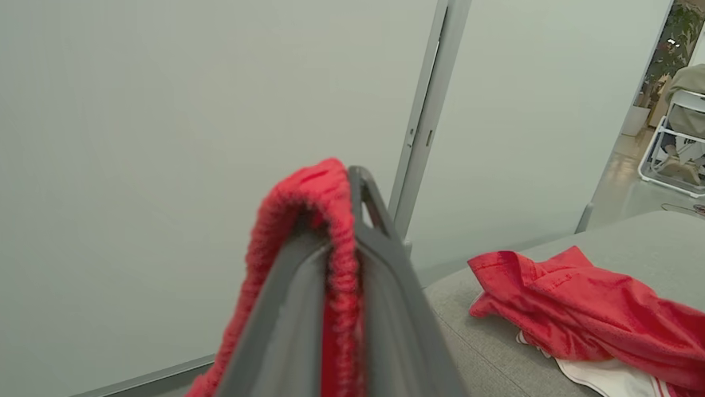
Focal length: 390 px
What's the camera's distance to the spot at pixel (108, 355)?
0.58 m from the camera.
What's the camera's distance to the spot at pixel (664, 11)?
1.19 m from the camera.
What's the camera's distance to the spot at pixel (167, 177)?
0.51 m from the camera.
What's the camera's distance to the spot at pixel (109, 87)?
0.42 m from the camera.
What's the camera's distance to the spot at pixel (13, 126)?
0.38 m from the camera.
